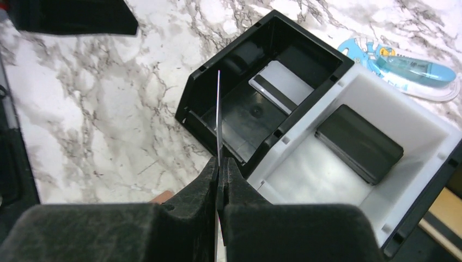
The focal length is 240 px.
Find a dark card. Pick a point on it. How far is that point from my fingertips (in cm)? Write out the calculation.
Where the fingertips would meet: at (221, 161), depth ~ 14.9 cm
Dark card: at (359, 143), depth ~ 28.1 cm
Ahead = object depth - fingertip depth = 28.1 - 14.9 = 13.2 cm
Right of the fingertips ~ 15.9 cm
Down from the fingertips ~ -0.6 cm
Total distance = sqrt(ahead**2 + right**2 + down**2) = sqrt(13.2**2 + 15.9**2 + (-0.6)**2) = 20.7 cm
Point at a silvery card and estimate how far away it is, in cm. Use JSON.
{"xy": [280, 83], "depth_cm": 33.3}
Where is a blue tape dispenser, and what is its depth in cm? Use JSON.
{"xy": [417, 68], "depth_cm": 31.8}
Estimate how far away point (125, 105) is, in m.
0.344
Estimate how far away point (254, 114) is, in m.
0.323
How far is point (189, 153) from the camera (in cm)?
31.1
